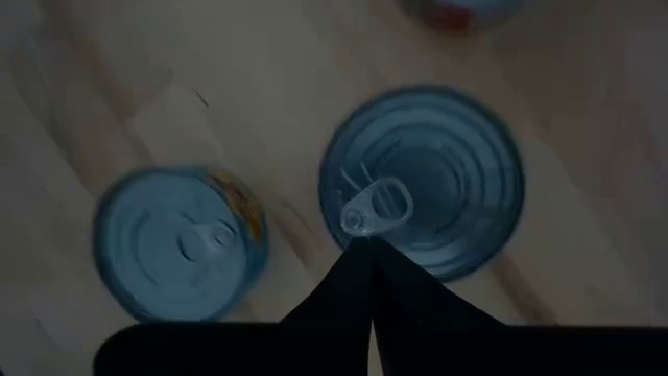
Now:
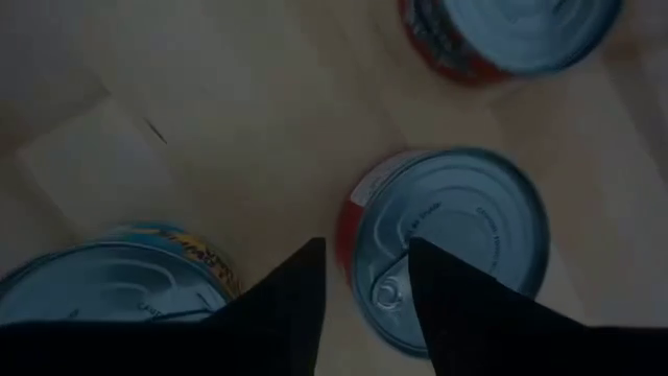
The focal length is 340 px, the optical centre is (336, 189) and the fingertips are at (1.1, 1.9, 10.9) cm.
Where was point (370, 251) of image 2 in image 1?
[337, 183]
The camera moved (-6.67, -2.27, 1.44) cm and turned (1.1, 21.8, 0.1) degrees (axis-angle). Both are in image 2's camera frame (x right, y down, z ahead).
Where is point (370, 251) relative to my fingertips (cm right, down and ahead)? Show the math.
Match in image 1: (337, 183)
Lens distortion: small
Corrected for the turn = (337, 183) rotated by (-1.1, -21.8, -0.1) degrees = (201, 190)
Parallax in x = 201 - 370 = -169 px
Pixels from centre = 201 - 336 = -135 px
Depth = (focal length * move right - pixels from centre * move ahead) / parallax = (340 * (-6.67) - (-135) * 1.44) / (-169) = (-2267.8 - (-194.4)) / (-169) = -2073.4 / (-169) = 12.3 cm
Right of the camera = (x - centre x) * depth / focal length = (370 - 336) * 12.3 / 340 = 1.2 cm
Down from the camera = (y - centre y) * depth / focal length = (251 - 189) * 12.3 / 340 = 2.2 cm
Offset = (right, down, depth) - fingertips = (1.2, 2.2, 12.3) - (1.1, 1.9, 10.9) = (0.1, 0.3, 1.4) cm
Would the fingertips close on that exact spot? maybe
